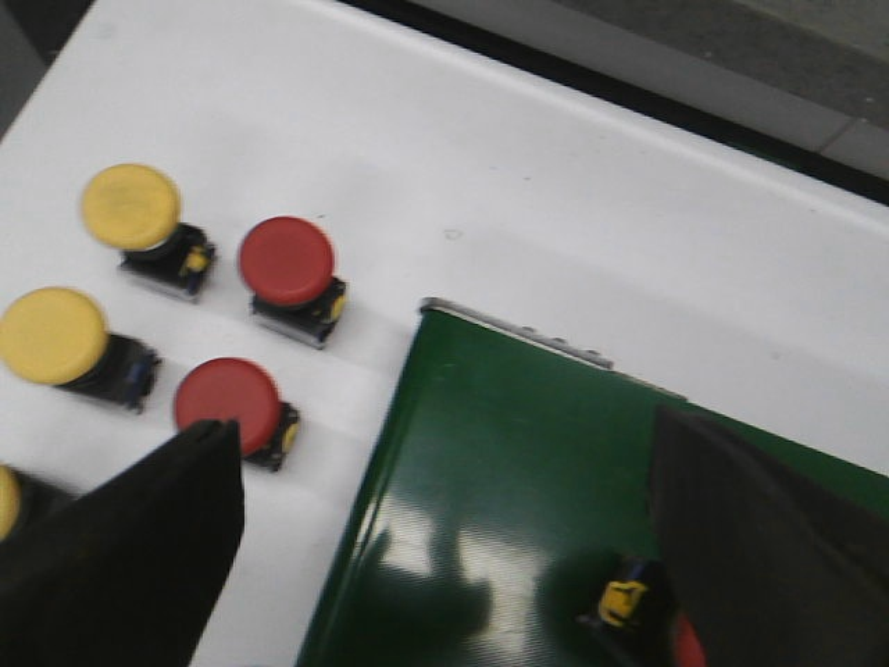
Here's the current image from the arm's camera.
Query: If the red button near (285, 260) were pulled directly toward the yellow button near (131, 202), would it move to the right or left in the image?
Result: left
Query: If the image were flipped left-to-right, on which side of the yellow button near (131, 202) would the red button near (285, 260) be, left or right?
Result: left
